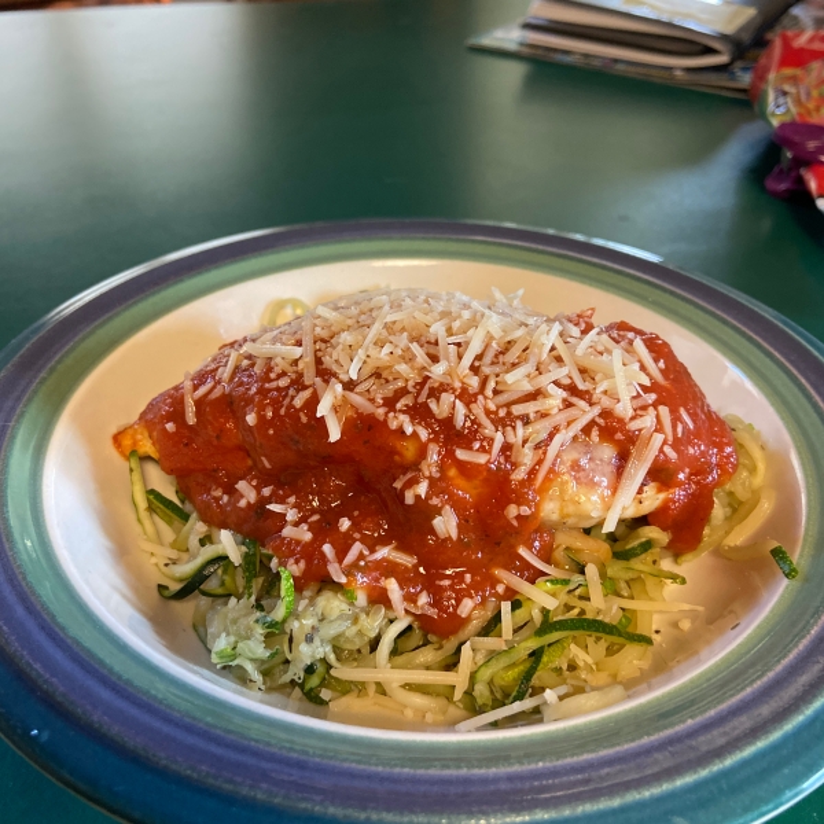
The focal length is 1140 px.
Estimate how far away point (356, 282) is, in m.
0.363
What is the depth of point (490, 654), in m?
0.271
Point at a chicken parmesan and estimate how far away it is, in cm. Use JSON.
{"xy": [433, 499], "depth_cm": 26.5}
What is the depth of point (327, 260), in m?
0.360
